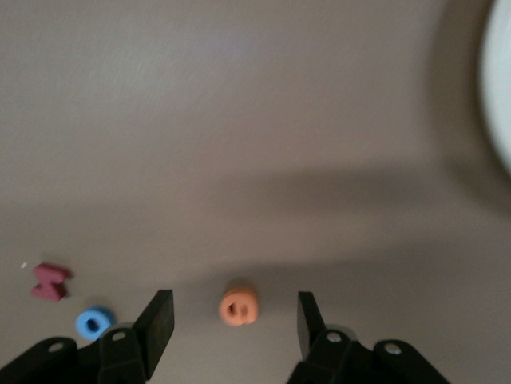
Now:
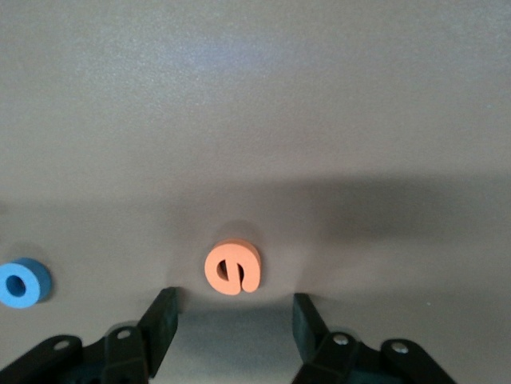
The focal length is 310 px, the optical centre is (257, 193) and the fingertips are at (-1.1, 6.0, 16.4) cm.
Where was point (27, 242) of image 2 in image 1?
[98, 295]
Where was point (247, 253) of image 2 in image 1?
[248, 297]
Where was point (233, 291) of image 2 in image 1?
[240, 324]
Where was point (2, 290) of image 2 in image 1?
[84, 328]
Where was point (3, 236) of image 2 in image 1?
[81, 292]
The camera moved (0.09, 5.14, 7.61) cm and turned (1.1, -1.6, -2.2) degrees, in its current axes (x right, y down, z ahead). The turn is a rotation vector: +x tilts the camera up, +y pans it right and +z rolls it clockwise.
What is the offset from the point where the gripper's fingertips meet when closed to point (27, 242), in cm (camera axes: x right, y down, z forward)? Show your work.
In image 1: (98, 295)
Lens distortion: small
With the camera's turn undone = (98, 295) rotated by (-1.1, 1.6, 2.2) degrees = (104, 294)
Parallax in x = 104 - 27 = 77 px
Pixels from centre = 104 - 257 = -153 px
Depth = (focal length * move right - pixels from centre * move ahead) / parallax = (310 * 0.09 - (-153) * 7.61) / 77 = (27.9 - (-1164.33)) / 77 = 1192.23 / 77 = 15.5 cm
Right of the camera ≈ -11.7 cm
Down from the camera ≈ 2.5 cm
From the fingertips = (right, down, depth) - fingertips = (-11.7, 2.5, 15.5) - (-1.1, 6.0, 16.4) = (-10.6, -3.5, -0.9) cm
Is that point where the fingertips would close? no
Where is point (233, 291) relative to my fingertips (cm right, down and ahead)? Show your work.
In image 1: (240, 324)
Lens distortion: small
With the camera's turn undone = (240, 324) rotated by (-1.1, 1.6, 2.2) degrees = (243, 330)
Parallax in y = 330 - 291 = 39 px
Pixels from centre = 330 - 193 = 137 px
Depth = (focal length * move down - pixels from centre * move ahead) / parallax = (310 * 5.14 - 137 * 7.61) / 39 = (1593.4 - 1042.57) / 39 = 550.83 / 39 = 14.1 cm
Right of the camera = (x - centre x) * depth / focal length = (233 - 257) * 14.1 / 310 = -1.1 cm
Down from the camera = (y - centre y) * depth / focal length = (291 - 193) * 14.1 / 310 = 4.5 cm
From the fingertips = (right, down, depth) - fingertips = (-1.1, 4.5, 14.1) - (-1.1, 6.0, 16.4) = (0.0, -1.5, -2.3) cm
Is that point where the fingertips would close? maybe
